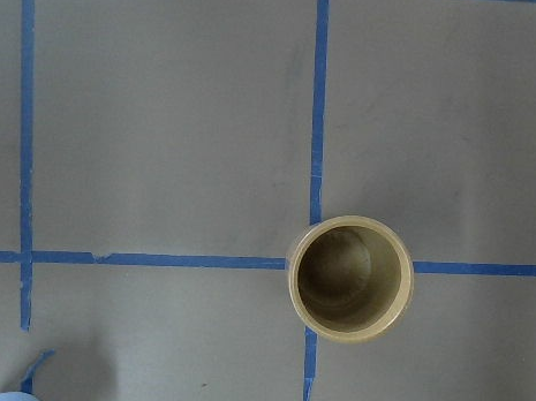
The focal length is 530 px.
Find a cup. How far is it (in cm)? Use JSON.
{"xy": [349, 265], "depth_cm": 45.9}
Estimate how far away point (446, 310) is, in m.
0.48
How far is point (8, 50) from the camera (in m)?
0.44
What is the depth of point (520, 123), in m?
0.47
